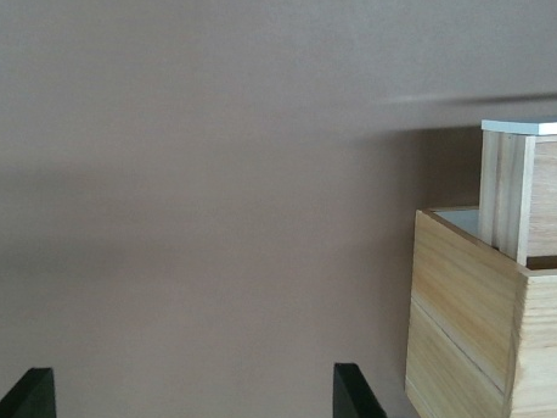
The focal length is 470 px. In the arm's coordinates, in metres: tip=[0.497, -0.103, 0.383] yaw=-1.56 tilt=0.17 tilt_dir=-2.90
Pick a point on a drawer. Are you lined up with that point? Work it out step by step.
Drawer: pixel (550, 190)
Where the gripper would land: (203, 163)
Error right in the image: about 0.329 m
Error up in the image: about -0.013 m
Image right, in the arm's axes = (cos(yaw), sin(yaw)) = (cos(-1.56), sin(-1.56)) = (0.011, -1.000)
Image up, in the arm's axes = (-sin(yaw), cos(yaw)) = (1.000, 0.011)
Move = error right * image right + error up * image up = 0.329 * (0.011, -1.000) + (-0.013) * (1.000, 0.011) = (-0.009, -0.329) m
Goal = tip + move = (0.497, -0.103) + (-0.009, -0.329) = (0.488, -0.432) m
Distance to move = sqrt((-0.009)^2 + (-0.329)^2) = 0.329 m
Lined up (within 0.02 m)? 0.329 >= 0.02, so no
